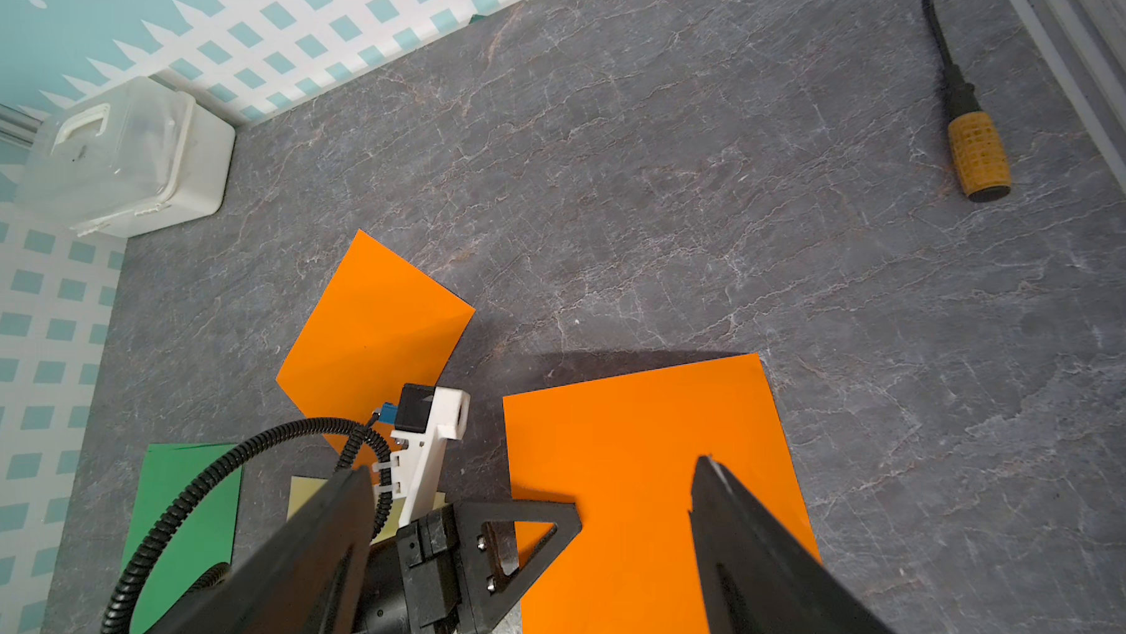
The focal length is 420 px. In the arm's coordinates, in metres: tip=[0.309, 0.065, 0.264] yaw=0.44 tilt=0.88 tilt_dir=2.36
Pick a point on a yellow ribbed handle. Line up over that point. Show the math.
Yellow ribbed handle: pixel (978, 152)
Going straight down, the gripper lands at: (646, 456)
Offset right in the image ~ 0.224 m
Offset up in the image ~ 0.177 m
Image right, in the arm's axes = (cos(yaw), sin(yaw)) = (cos(0.44), sin(0.44)) = (0.905, 0.426)
Image up, in the arm's axes = (-sin(yaw), cos(yaw)) = (-0.426, 0.905)
Move = offset right * image right + offset up * image up = 0.224 * (0.905, 0.426) + 0.177 * (-0.426, 0.905) = (0.127, 0.256) m
Goal = tip + move = (0.309, 0.065) + (0.127, 0.256) = (0.436, 0.321) m
Length of the move = sqrt(0.127**2 + 0.256**2) = 0.286 m
Lined up already (within 0.02 m)? 0.286 >= 0.02, so no
